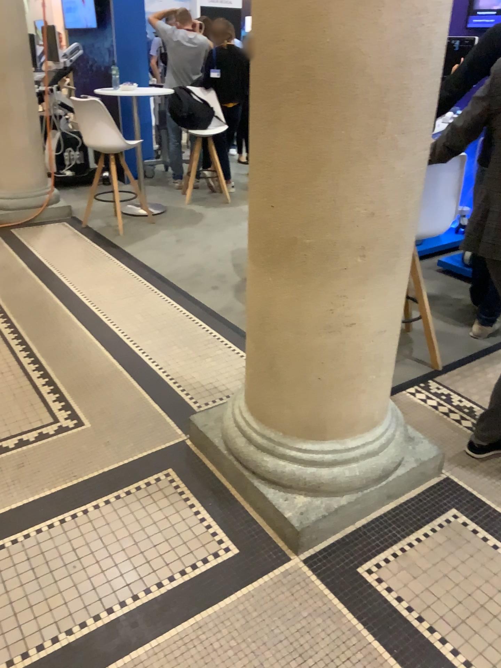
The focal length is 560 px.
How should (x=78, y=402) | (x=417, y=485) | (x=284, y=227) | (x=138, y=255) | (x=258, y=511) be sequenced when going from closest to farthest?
(x=284, y=227)
(x=258, y=511)
(x=417, y=485)
(x=78, y=402)
(x=138, y=255)

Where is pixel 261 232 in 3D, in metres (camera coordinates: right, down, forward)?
(0.03, -0.30, 1.68)

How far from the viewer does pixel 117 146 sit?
4.57 metres

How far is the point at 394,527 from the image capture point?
6.28ft

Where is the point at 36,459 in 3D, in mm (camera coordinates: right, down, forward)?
(-841, 498, 2186)

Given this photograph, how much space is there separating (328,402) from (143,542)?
76 centimetres

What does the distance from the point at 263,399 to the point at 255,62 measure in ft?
3.44

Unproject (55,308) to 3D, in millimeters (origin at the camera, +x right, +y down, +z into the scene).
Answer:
(-1216, -149, 3453)

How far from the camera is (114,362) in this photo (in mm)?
2859

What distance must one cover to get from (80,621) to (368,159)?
151 centimetres

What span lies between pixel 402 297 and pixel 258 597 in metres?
1.00

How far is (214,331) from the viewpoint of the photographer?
3.19 m

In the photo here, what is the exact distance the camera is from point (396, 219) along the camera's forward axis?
159cm

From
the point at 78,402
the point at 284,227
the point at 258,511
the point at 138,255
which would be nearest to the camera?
the point at 284,227

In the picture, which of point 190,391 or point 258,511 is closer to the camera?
point 258,511

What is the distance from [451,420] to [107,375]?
162 cm

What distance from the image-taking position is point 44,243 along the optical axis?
459 cm

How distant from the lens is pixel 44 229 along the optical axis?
491cm

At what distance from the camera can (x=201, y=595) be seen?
166 centimetres

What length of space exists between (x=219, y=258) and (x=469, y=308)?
72.7 inches

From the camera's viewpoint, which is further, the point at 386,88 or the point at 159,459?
the point at 159,459

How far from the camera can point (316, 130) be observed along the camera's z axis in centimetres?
145
